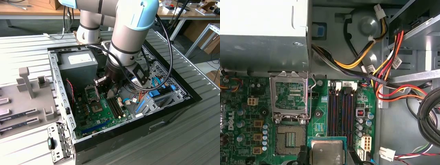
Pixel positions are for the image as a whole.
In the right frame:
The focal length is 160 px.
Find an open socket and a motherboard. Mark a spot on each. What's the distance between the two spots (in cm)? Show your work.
Open socket: at (290, 141), depth ~ 22.1 cm
Motherboard: at (239, 125), depth ~ 21.3 cm
Difference across the image ~ 7.1 cm
Depth difference = 22.1 - 21.3 = 0.8 cm
Distance = sqrt(difference across the image**2 + depth difference**2) = sqrt(7.1**2 + 0.8**2) = 7.1 cm
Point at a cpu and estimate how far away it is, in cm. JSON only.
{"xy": [326, 154], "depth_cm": 15.5}
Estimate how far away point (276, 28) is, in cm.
8.1
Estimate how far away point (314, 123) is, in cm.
22.3
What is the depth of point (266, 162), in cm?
22.1
